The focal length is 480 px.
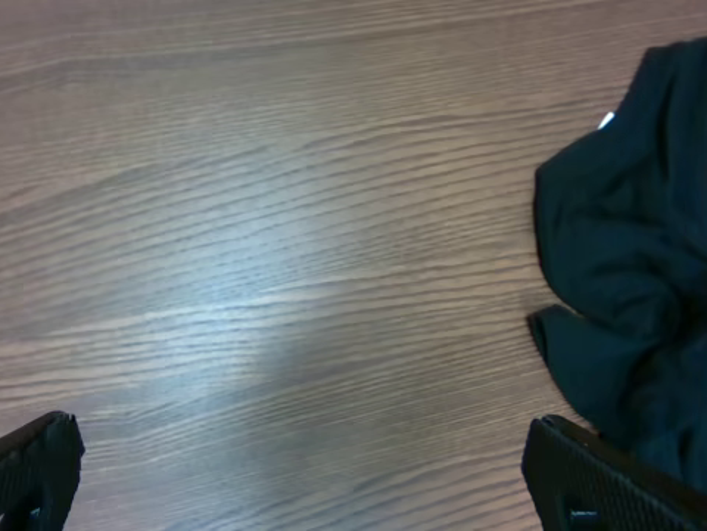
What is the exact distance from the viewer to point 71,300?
0.357 metres

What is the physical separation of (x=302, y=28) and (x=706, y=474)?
51.1 centimetres

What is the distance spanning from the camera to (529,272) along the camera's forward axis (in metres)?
0.427

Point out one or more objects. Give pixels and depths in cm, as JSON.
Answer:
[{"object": "crumpled black garment", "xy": [660, 280], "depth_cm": 43.3}]

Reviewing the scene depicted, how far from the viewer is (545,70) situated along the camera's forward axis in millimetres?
452

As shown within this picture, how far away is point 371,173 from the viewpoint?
412mm

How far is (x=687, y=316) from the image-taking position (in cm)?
42.6

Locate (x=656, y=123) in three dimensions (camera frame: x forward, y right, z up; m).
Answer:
(0.457, 0.270, 0.128)

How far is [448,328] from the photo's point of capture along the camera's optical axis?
0.409 meters

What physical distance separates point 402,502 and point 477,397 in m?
0.104

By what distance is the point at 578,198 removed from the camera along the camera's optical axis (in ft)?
1.428

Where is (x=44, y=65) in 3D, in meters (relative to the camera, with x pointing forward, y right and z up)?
(0.371, -0.258, 0.168)

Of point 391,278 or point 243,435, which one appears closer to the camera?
point 243,435

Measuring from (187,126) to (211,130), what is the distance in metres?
0.020

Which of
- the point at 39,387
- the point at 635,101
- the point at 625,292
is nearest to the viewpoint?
the point at 39,387

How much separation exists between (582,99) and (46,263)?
48.6cm

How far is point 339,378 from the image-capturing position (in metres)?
0.389
